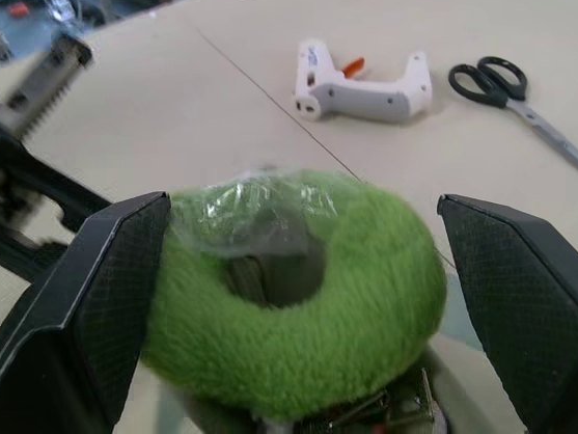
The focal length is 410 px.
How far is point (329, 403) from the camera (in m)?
0.08
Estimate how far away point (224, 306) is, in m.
0.09
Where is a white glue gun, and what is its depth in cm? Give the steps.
Location: (325, 90)
Edges: (297, 79), (431, 83)
Apparent size = √((431 − 297)² + (83 − 79)²) = 134 px
Actual size ≈ 11.4 cm
Distance = focal length × actual size ÷ apparent size = 410 × 11.4 ÷ 134 = 34.9 cm
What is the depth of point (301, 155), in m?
0.34
